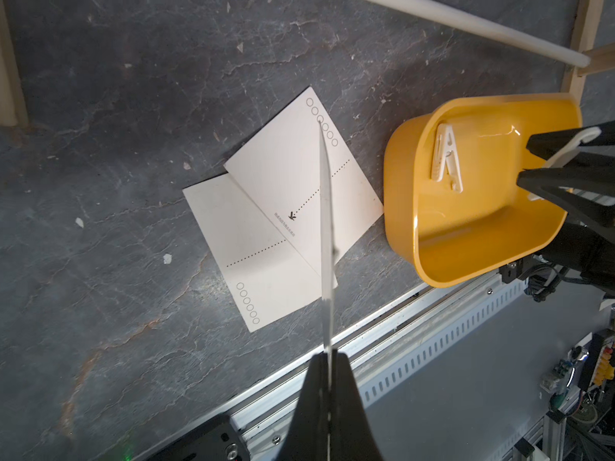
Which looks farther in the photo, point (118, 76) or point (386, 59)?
point (386, 59)

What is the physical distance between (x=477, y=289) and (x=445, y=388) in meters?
0.160

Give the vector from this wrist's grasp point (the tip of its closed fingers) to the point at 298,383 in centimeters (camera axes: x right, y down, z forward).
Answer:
(-1.6, 11.3, 20.0)

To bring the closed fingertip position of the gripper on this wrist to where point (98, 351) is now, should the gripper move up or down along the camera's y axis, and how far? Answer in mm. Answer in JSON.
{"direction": "down", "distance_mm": 41}

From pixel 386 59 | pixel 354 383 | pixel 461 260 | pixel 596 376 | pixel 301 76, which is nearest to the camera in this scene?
pixel 354 383

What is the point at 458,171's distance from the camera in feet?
0.951

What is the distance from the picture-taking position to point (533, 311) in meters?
0.440

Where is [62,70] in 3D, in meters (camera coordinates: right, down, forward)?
(-0.152, -0.094, 0.171)

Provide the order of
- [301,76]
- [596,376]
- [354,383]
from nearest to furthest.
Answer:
[354,383], [301,76], [596,376]

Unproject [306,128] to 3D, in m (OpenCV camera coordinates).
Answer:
(0.000, -0.086, 0.229)

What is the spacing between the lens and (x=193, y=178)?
8.25 inches

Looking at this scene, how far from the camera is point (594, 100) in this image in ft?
1.200

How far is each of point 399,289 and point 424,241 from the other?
64mm

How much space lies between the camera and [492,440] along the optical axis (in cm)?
49.5

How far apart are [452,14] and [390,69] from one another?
70mm

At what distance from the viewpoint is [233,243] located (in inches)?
9.13

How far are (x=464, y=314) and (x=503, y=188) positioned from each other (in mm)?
180

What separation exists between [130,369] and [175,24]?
254 millimetres

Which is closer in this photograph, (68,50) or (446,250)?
(68,50)

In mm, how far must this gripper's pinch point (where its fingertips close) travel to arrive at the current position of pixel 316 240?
167

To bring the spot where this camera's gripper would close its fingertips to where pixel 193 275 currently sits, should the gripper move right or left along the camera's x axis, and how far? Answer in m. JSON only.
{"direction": "left", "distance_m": 0.103}

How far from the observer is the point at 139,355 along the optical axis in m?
0.231

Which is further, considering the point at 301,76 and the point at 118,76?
the point at 301,76

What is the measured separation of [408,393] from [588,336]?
1.743 ft

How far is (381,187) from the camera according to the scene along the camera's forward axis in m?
0.270

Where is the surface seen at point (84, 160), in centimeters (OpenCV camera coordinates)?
(-15.0, -4.5, 18.6)

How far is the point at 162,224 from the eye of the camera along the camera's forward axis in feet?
0.691
